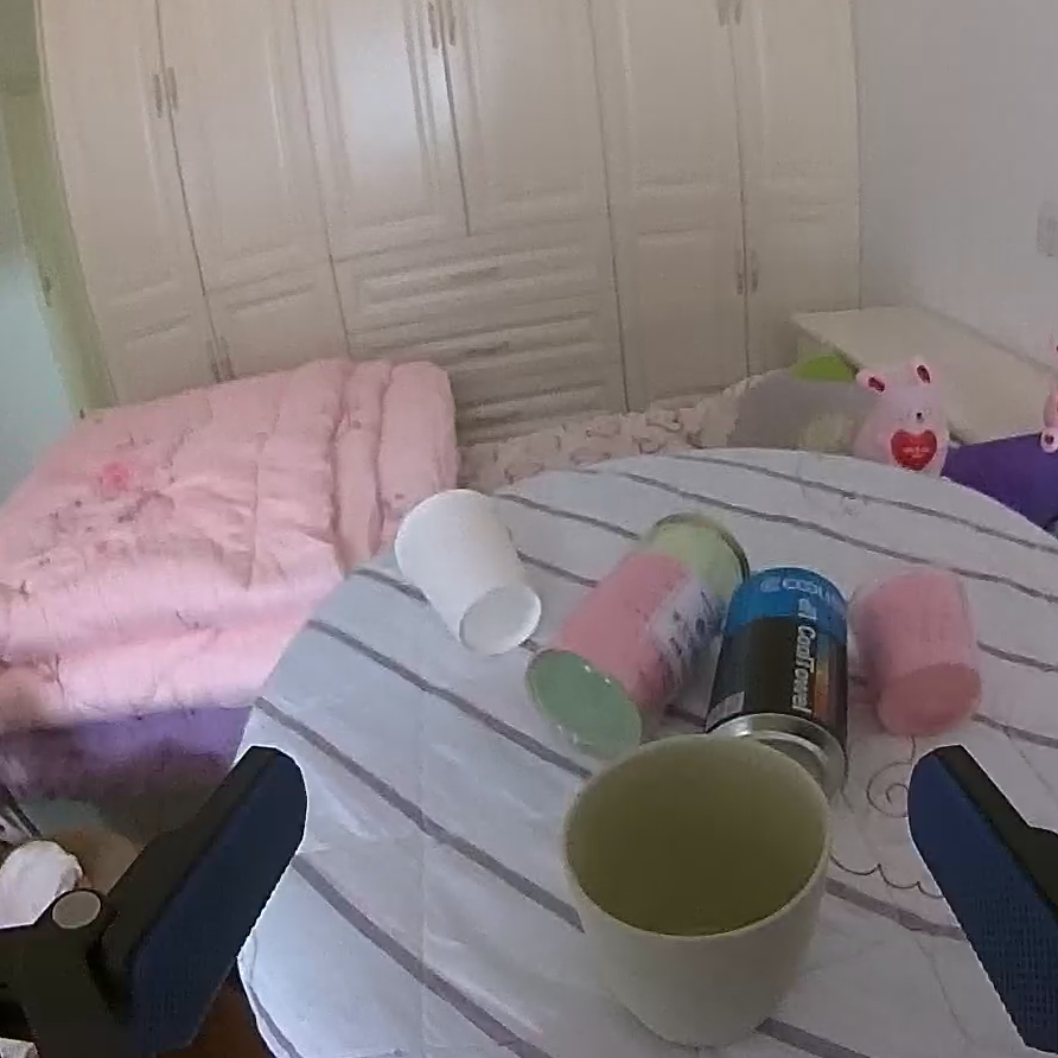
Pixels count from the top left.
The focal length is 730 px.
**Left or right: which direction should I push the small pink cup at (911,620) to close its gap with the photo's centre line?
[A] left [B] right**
[A]

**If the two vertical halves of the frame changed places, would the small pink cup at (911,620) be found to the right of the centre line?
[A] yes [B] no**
[B]

